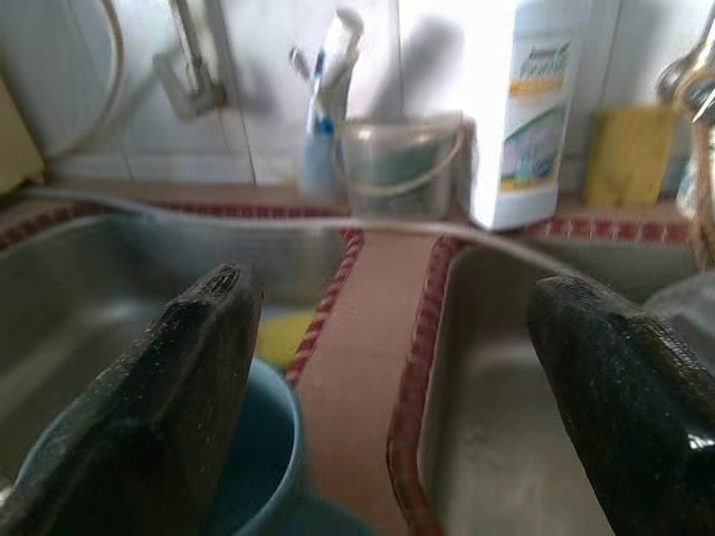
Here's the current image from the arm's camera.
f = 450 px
Q1. Give me the depth of point (513, 123).
A1. 14.3 in

Q2. How much deeper does point (326, 104) sit in the image than the white bottle near (536, 113)?
A2. 2.5 in

Q3. What's the camera's distance to point (346, 123)?
A3. 17.5 in

